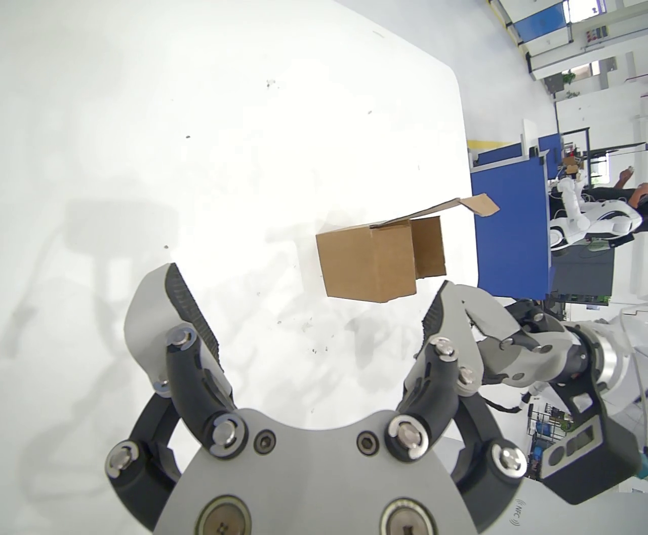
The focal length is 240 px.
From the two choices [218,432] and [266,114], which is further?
[266,114]

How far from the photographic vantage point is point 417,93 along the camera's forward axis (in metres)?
0.455

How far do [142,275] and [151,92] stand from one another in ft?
0.466

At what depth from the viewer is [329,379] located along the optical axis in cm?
31.5

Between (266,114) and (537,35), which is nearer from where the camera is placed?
(266,114)

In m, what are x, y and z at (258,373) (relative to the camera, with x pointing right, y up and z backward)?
(-0.058, -0.103, -0.247)

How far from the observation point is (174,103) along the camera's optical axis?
0.188 m

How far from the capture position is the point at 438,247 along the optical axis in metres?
0.272

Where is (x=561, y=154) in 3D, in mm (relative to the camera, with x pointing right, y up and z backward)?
(2280, 1100, -2054)

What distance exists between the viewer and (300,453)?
5.4cm

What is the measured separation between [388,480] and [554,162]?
3.201m

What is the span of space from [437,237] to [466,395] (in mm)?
225

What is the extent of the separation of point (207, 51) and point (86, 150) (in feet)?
0.451

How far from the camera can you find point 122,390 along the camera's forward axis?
0.172 meters

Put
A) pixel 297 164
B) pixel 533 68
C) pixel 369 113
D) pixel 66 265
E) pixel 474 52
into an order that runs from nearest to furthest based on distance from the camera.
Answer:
1. pixel 66 265
2. pixel 297 164
3. pixel 369 113
4. pixel 474 52
5. pixel 533 68

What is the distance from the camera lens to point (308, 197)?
28.5 centimetres

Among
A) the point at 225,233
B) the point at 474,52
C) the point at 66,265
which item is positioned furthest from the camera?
the point at 474,52

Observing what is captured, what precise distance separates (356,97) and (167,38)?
24.4 centimetres

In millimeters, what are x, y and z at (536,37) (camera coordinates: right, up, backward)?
(3951, 4214, -3714)

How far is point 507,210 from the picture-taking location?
1.017 meters

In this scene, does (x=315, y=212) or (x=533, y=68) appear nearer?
(x=315, y=212)

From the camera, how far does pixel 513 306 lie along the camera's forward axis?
0.200 metres

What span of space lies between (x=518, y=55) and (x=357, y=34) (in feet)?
20.671
